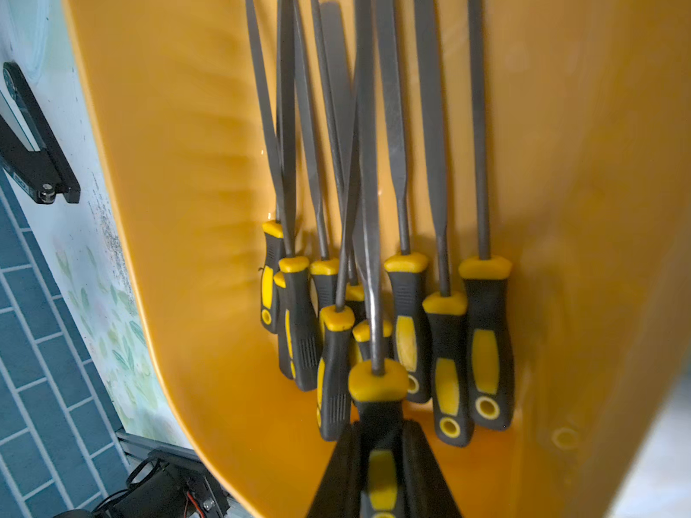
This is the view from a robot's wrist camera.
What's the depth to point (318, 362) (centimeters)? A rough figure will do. 14
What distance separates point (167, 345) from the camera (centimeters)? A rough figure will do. 14
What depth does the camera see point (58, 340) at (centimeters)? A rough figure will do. 57
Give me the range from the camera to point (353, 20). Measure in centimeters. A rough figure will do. 11
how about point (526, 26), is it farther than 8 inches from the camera No
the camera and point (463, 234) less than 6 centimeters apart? No
